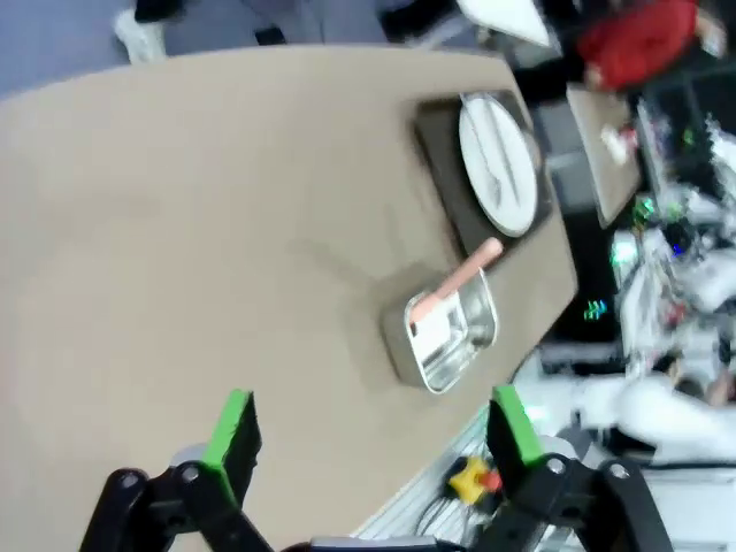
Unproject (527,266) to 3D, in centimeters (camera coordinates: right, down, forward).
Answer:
(32.2, -3.3, 80.0)

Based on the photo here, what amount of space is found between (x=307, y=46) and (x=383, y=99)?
0.138 meters

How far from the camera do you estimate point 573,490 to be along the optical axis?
90 mm

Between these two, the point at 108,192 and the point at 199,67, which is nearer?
the point at 108,192

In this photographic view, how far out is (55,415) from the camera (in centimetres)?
27.1

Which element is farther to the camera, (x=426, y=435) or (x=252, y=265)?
(x=426, y=435)

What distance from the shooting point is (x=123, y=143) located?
1.097 ft

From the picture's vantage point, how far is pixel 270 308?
16.77 inches

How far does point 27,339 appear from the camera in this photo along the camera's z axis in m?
0.264

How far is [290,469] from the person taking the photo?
417 millimetres

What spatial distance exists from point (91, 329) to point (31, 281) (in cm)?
7.0

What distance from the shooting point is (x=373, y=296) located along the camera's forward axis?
1.711 feet

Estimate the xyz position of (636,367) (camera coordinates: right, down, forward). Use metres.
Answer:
(1.319, 0.415, 1.724)

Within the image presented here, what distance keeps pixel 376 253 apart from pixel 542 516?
18.26 inches

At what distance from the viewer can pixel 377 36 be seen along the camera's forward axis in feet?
5.974

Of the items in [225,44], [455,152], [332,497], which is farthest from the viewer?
[225,44]

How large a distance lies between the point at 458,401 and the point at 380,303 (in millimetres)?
218

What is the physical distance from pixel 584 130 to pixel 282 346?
1690 millimetres

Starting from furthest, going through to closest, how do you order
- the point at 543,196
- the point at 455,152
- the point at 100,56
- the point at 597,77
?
1. the point at 597,77
2. the point at 100,56
3. the point at 543,196
4. the point at 455,152

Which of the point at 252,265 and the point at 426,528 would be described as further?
the point at 426,528

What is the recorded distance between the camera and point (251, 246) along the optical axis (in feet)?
1.375

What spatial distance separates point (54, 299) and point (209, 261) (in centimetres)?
15.6

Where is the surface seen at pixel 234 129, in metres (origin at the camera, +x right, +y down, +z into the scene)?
(-0.143, -0.165, 0.414)
